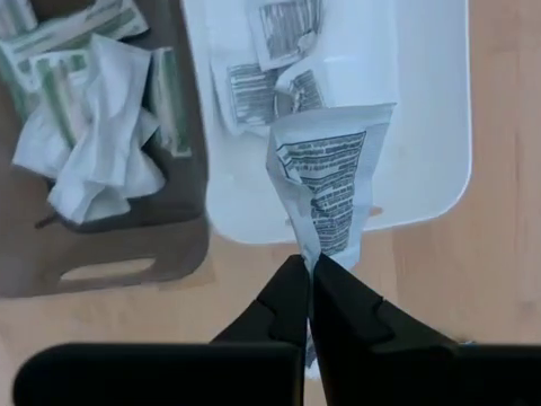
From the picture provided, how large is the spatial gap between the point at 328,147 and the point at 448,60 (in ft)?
0.595

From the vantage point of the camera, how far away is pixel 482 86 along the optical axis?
261 mm

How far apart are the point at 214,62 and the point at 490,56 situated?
0.194m

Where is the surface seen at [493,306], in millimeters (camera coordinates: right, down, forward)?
(178, 83, 289)

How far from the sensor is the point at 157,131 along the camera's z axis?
0.251 metres

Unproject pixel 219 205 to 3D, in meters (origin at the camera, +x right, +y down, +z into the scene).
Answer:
(-0.031, 0.002, 0.223)

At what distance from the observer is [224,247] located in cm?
27.6

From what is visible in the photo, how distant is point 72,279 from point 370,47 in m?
0.252

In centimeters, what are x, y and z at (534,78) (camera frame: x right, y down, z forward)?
(19.1, -9.0, 26.2)

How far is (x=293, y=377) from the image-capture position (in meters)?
0.035

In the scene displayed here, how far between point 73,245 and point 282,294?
235 millimetres

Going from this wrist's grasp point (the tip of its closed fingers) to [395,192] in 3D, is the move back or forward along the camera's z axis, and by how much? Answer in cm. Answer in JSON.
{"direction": "forward", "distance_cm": 11.7}

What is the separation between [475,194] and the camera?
0.271 meters

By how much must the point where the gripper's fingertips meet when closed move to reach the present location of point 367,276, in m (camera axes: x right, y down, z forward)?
(0.066, 0.038, 0.173)

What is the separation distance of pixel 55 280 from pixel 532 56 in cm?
36.0

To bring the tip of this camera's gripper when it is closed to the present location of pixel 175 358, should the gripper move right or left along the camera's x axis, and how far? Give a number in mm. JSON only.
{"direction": "left", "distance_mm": 19}

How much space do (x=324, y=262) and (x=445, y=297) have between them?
23.5cm

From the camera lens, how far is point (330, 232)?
108 millimetres

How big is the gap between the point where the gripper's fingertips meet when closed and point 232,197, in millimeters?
135

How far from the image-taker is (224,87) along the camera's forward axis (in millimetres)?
243

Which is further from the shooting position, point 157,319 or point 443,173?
point 157,319

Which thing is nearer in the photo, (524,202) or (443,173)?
(443,173)

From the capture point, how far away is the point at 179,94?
0.243 meters

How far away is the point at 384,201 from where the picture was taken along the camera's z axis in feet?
0.732
